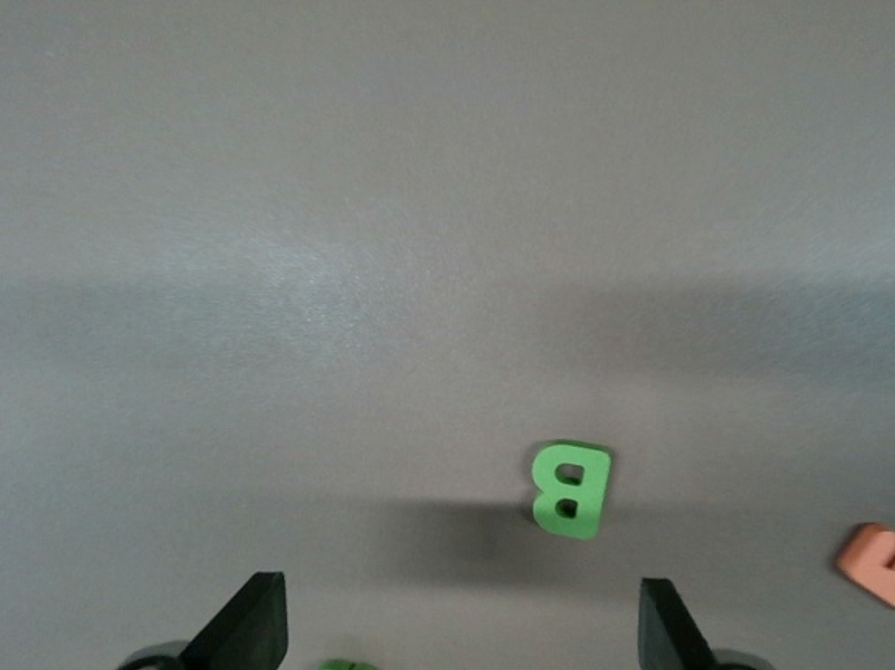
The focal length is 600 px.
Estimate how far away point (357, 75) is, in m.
0.200
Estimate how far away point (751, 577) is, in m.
0.208
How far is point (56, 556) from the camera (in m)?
0.231
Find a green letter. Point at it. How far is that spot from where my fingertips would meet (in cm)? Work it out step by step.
Where the fingertips would meet: at (463, 606), depth ≈ 16.4 cm
Green letter: at (570, 497), depth ≈ 20.5 cm
Ahead = object depth − fingertip depth = 20.5 − 16.4 = 4.1 cm
Right of the fingertips ≈ 3.4 cm
Down from the fingertips ≈ -2.2 cm
Straight-line distance = √(ahead² + right² + down²) = √(4.1² + 3.4² + (-2.2)²) = 5.8 cm
